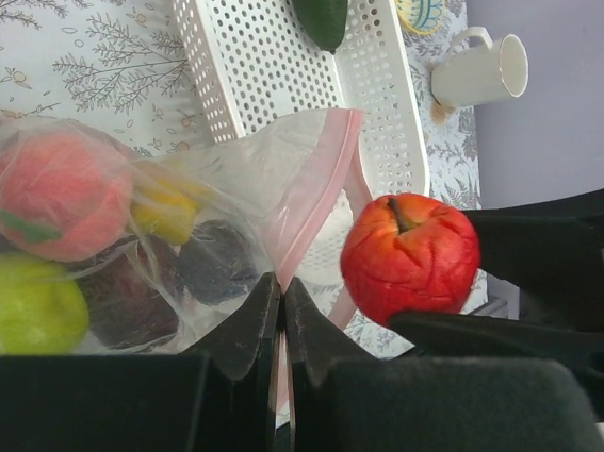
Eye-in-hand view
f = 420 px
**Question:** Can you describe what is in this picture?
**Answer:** A dark gripper holds a red, round fruit or vegetable with a dark stem near an open clear bag of colourful produce, with a white perforated basket and a light mug on a patterned surface behind.

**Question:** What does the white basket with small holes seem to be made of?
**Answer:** White plastic

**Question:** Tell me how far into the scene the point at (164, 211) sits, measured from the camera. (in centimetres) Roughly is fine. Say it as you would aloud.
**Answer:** Twenty-five centimetres.

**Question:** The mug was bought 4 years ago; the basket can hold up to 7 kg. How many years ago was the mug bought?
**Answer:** The mug was bought 4 years ago.

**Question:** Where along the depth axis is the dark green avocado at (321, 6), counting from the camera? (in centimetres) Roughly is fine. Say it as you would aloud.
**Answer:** Forty-four centimetres.

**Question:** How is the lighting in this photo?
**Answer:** Fairly even and soft

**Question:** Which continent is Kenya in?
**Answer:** Kenya is in Africa.

